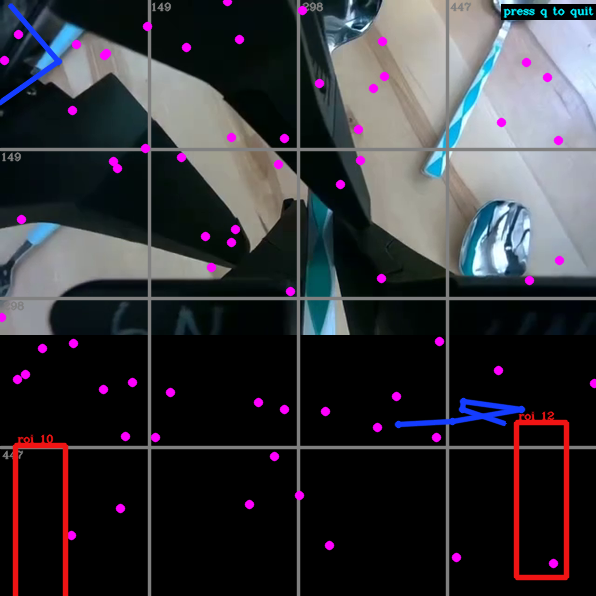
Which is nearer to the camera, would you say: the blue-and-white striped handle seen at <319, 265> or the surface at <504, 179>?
The blue-and-white striped handle seen at <319, 265>
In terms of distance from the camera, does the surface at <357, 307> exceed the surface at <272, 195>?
No
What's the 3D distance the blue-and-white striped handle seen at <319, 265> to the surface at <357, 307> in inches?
0.6 inches
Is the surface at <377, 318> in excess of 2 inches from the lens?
Yes
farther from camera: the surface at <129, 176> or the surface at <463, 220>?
The surface at <463, 220>
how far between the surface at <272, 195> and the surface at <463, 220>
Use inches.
4.9 inches
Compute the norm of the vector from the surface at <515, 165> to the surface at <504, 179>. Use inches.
0.5 inches
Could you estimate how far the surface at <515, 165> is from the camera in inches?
7.8 inches
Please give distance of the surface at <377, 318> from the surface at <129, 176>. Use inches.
2.9 inches
